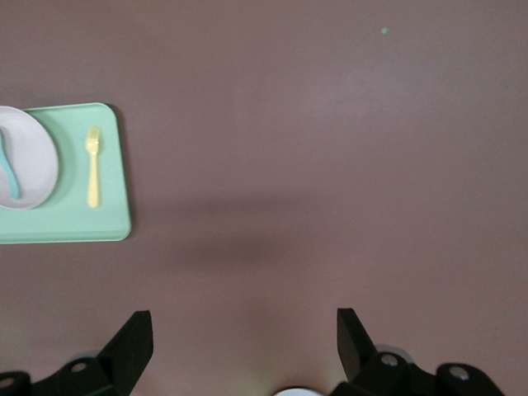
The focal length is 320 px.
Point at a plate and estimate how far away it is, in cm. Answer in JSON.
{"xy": [30, 150], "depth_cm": 62.1}
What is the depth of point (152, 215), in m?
0.619
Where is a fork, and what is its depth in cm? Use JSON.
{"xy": [92, 138], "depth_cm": 59.9}
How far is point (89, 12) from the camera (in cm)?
56.2
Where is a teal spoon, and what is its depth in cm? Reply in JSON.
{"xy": [13, 186], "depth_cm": 63.3}
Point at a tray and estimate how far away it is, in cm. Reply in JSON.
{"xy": [64, 219], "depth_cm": 64.2}
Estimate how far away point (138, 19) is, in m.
0.553
